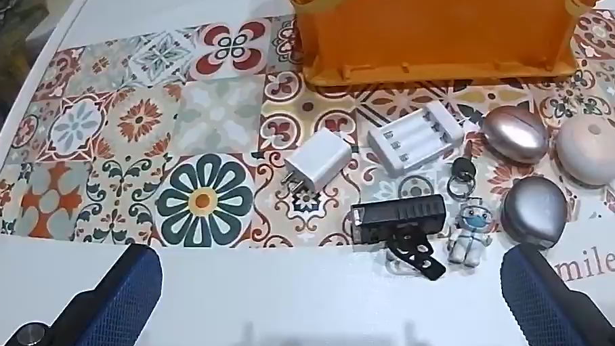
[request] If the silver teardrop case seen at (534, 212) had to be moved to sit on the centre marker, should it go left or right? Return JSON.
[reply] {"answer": "left"}
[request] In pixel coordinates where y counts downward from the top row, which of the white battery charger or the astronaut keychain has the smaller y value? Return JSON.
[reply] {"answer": "the white battery charger"}
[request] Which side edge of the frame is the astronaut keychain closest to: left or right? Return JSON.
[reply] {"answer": "right"}
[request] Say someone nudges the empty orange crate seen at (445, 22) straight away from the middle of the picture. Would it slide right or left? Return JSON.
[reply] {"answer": "right"}
